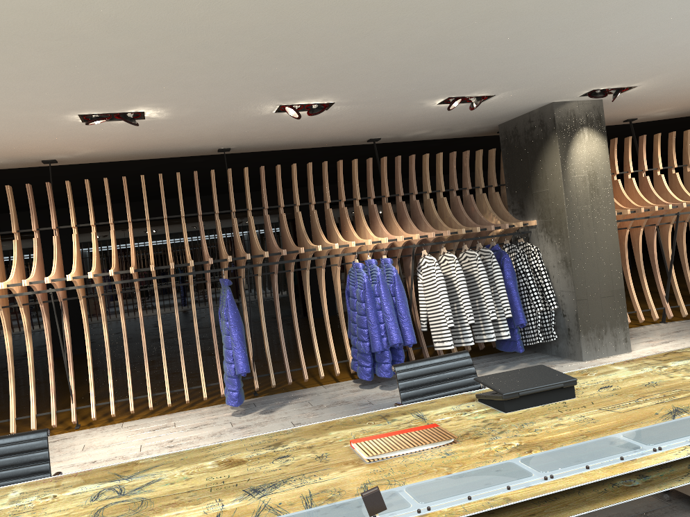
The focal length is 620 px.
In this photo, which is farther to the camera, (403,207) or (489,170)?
(489,170)

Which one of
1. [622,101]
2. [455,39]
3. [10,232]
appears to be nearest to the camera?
[455,39]

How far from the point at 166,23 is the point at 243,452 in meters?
2.17

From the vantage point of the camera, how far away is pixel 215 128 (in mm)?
5865

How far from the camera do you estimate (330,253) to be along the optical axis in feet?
23.8

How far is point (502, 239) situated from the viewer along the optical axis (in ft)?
25.4

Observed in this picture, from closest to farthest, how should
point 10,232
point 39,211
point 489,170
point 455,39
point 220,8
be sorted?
1. point 220,8
2. point 455,39
3. point 10,232
4. point 489,170
5. point 39,211

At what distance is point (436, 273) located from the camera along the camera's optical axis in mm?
6447

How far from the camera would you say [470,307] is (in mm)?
6392

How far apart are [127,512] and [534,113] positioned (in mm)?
6081

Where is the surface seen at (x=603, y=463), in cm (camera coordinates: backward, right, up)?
(-195, 82, -65)

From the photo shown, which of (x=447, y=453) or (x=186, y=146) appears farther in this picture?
(x=186, y=146)

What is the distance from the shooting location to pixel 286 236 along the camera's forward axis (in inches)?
271

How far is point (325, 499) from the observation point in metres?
1.93

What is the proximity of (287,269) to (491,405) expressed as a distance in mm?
4589

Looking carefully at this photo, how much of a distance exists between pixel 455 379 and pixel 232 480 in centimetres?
156

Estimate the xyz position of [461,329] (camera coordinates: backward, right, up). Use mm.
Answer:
(-6585, 1250, -763)

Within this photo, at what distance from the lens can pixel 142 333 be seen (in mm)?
6532

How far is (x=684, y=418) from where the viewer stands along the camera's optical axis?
2254 millimetres

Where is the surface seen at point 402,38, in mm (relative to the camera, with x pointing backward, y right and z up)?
(-3841, 360, 1383)

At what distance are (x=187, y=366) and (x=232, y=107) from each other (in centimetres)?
527

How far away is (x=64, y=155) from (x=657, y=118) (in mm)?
7649

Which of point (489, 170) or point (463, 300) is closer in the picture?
point (463, 300)
